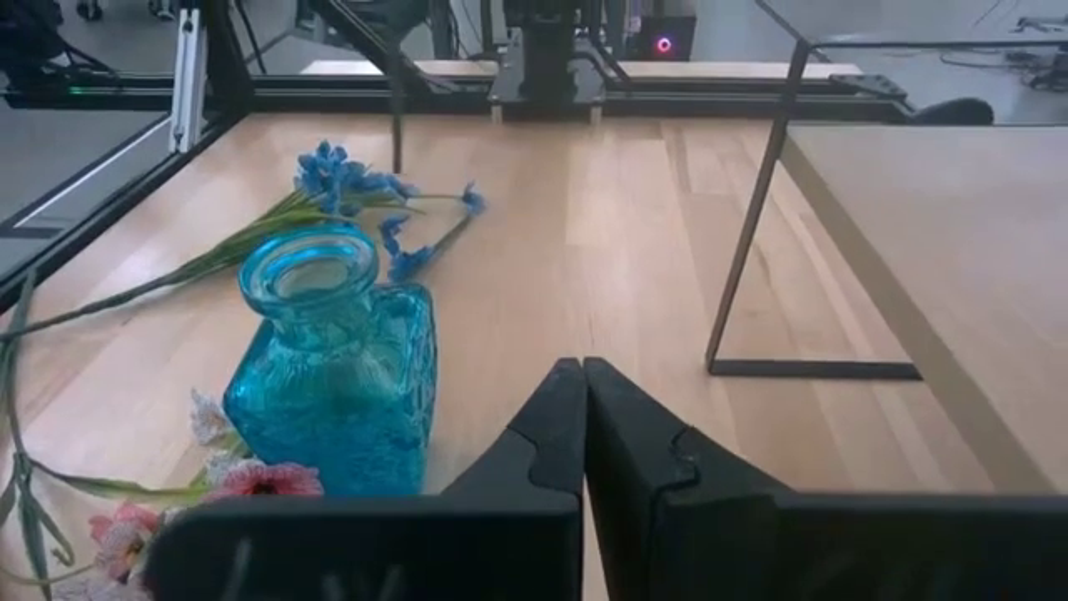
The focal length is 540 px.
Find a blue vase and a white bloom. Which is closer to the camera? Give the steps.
Blue vase: pixel (327, 401), depth ≈ 18.4 cm
White bloom: pixel (212, 426), depth ≈ 28.5 cm
Comparison: 18.4 < 28.5
Closer to the camera: blue vase
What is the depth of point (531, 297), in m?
0.362
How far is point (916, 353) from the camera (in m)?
0.132
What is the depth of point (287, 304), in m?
0.173
